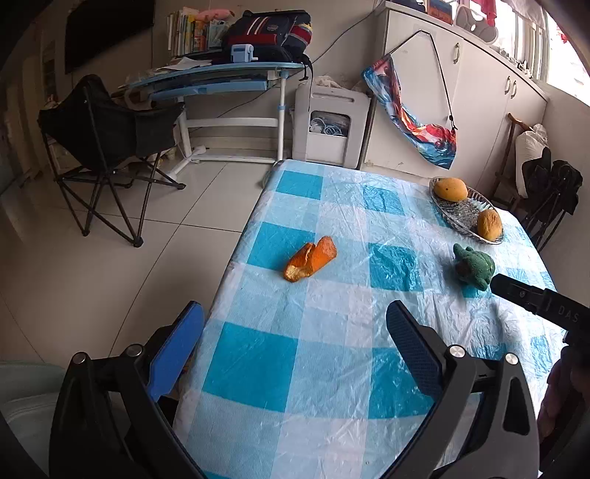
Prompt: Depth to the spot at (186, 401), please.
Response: 108 mm

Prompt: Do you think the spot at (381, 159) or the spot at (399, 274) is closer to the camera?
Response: the spot at (399, 274)

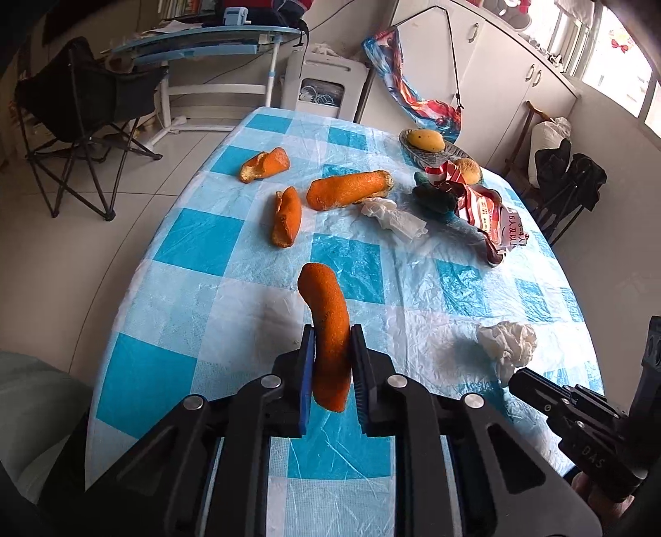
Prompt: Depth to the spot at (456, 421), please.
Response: 65 mm

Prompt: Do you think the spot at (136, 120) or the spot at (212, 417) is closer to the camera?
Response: the spot at (212, 417)

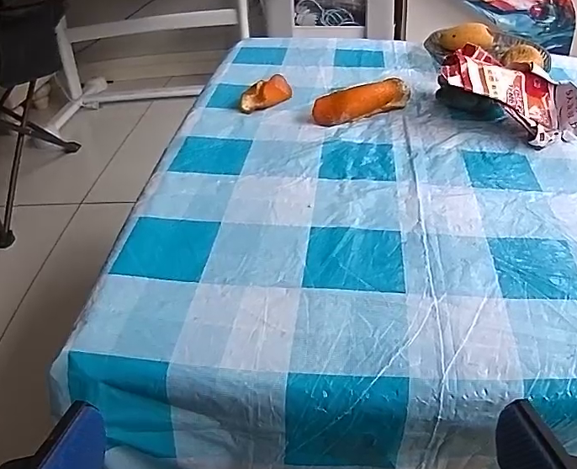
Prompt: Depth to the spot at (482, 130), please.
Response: 420 mm

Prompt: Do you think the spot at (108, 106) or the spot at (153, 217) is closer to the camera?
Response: the spot at (153, 217)

